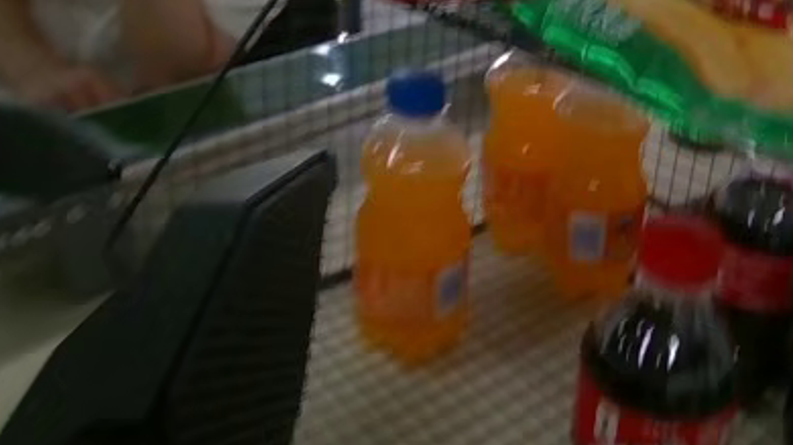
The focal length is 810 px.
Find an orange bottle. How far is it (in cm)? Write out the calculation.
Pixel: (411, 222)
Edge pixels: (359, 215), (468, 219)
Span in the image = √((468 − 359)² + (219 − 215)²) = 109 px
Real span ≈ 5.5 cm
Distance = focal length × real span ÷ span in the image = 810 × 5.5 ÷ 109 = 40.9 cm
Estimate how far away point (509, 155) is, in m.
0.49
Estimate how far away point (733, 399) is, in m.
0.28
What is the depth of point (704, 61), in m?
0.22
